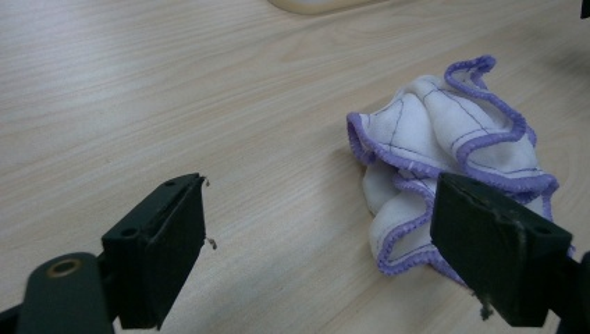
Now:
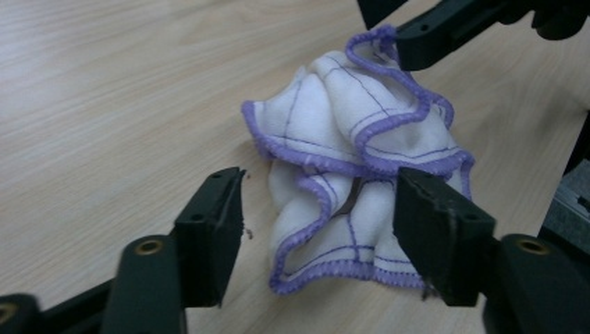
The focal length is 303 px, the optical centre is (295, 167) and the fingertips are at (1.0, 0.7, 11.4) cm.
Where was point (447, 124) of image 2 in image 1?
[533, 148]
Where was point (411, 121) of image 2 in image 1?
[508, 140]
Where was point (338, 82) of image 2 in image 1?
[438, 102]
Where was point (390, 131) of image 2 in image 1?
[488, 147]
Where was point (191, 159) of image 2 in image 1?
[295, 158]
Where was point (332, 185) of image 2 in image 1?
[431, 188]
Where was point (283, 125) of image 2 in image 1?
[390, 135]
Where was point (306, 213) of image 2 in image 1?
[408, 210]
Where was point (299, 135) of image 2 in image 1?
[404, 144]
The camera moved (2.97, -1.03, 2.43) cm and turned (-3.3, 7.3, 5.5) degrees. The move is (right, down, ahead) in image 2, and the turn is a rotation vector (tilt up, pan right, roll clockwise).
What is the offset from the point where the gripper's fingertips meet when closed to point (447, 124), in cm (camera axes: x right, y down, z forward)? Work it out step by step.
Match in image 1: (533, 148)
Lens distortion: small
Without the rotation = (533, 148) rotated by (3.3, -7.3, -5.5) degrees = (474, 113)
Disparity in x = 474 - 447 = 27 px
Pixels from centre = 474 - 295 = 179 px
Depth = (focal length * move right - pixels from centre * move ahead) / disparity = (303 * 2.97 - 179 * 2.43) / 27 = (899.91 - 434.97) / 27 = 464.94 / 27 = 17.2 cm
Right of the camera = (x - centre x) * depth / focal length = (447 - 295) * 17.2 / 303 = 8.6 cm
Down from the camera = (y - centre y) * depth / focal length = (124 - 167) * 17.2 / 303 = -2.4 cm
Offset = (right, down, depth) - fingertips = (8.6, -2.4, 17.2) - (1.0, 0.7, 11.4) = (7.6, -3.1, 5.8) cm
Is that point where the fingertips would close? no
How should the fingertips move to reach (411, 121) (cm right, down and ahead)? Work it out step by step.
Match in image 1: (508, 140)
Lens distortion: small
Without the rotation = (508, 140) rotated by (3.3, -7.3, -5.5) degrees = (452, 108)
Disparity in x = 452 - 411 = 41 px
Pixels from centre = 452 - 295 = 157 px
Depth = (focal length * move right - pixels from centre * move ahead) / disparity = (303 * 2.97 - 157 * 2.43) / 41 = (899.91 - 381.51) / 41 = 518.4 / 41 = 12.6 cm
Right of the camera = (x - centre x) * depth / focal length = (411 - 295) * 12.6 / 303 = 4.8 cm
Down from the camera = (y - centre y) * depth / focal length = (121 - 167) * 12.6 / 303 = -1.9 cm
Offset = (right, down, depth) - fingertips = (4.8, -1.9, 12.6) - (1.0, 0.7, 11.4) = (3.8, -2.6, 1.2) cm
Is that point where the fingertips would close? no
